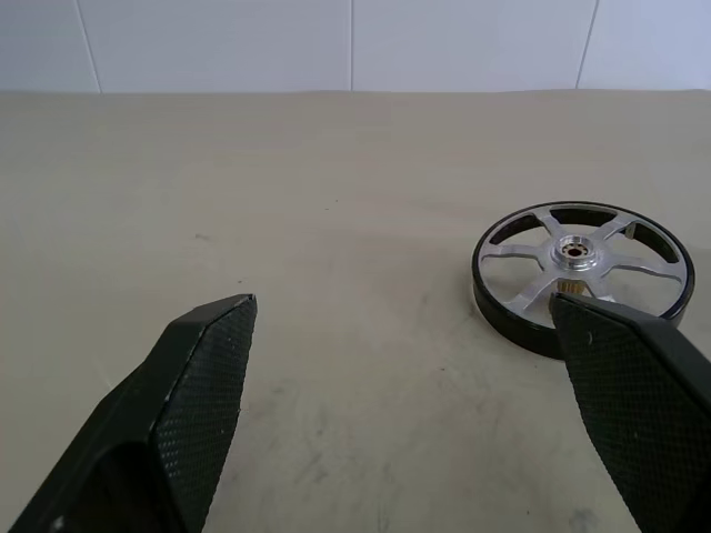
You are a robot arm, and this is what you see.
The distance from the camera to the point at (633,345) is 0.07 m.
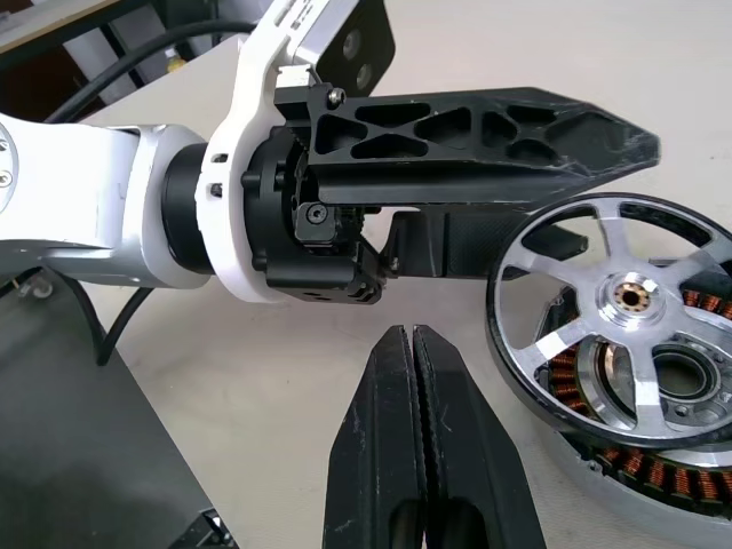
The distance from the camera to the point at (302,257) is 0.13 m.
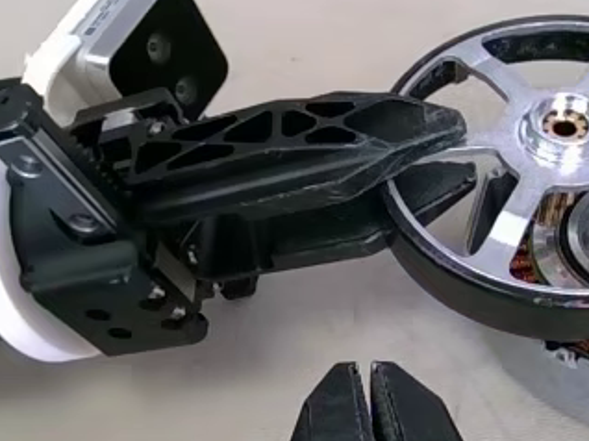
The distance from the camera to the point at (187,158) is 0.16 m.
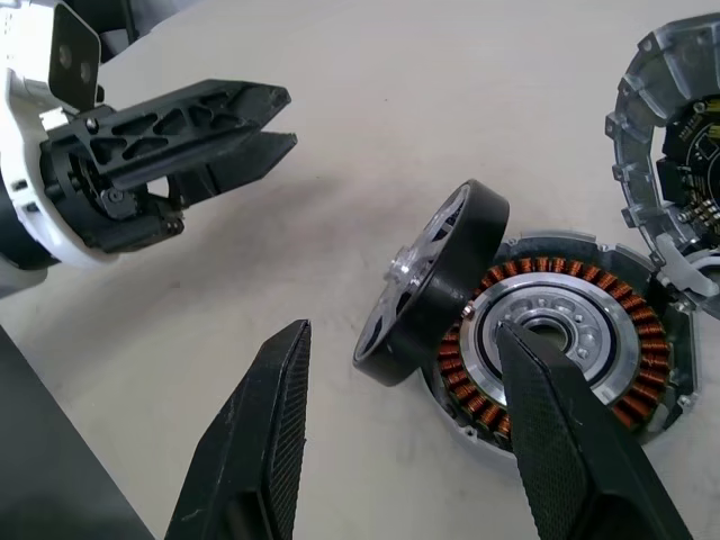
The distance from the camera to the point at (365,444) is 0.17 m.
